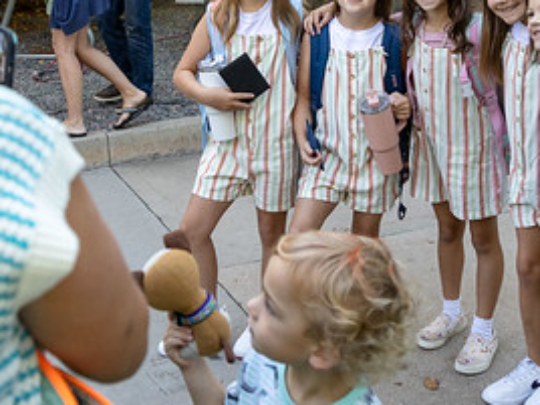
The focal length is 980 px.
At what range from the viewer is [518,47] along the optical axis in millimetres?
3230

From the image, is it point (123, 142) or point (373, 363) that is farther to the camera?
point (123, 142)

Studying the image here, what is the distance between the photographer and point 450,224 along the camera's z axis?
3.81m

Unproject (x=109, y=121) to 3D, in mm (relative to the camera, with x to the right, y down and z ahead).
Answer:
(-1068, -537, 6483)

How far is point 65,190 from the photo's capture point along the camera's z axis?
103 centimetres

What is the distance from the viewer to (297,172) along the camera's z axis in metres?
3.79

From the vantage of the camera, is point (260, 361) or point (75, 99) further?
point (75, 99)

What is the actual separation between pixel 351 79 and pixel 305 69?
7.5 inches

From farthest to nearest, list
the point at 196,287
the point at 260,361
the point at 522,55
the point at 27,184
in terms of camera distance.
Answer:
1. the point at 522,55
2. the point at 260,361
3. the point at 196,287
4. the point at 27,184

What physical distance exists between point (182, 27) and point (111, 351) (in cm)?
917

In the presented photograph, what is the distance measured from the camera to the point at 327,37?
11.9 feet

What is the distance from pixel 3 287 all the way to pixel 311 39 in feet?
9.22

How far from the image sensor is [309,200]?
366 centimetres

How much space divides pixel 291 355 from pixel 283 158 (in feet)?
6.27

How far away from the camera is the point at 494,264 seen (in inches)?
146

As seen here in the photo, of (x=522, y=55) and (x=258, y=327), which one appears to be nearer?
(x=258, y=327)

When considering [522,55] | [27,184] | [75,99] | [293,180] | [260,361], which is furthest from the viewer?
[75,99]

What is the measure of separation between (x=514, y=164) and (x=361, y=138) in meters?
0.58

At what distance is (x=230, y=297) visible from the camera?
14.1 feet

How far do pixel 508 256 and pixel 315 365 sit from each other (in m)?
3.07

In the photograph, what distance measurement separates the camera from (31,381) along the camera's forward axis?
111 centimetres

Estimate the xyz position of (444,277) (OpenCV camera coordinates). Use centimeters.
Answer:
(67, 28, 390)

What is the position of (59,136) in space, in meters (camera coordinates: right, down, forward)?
(-0.23, -0.07, 1.04)
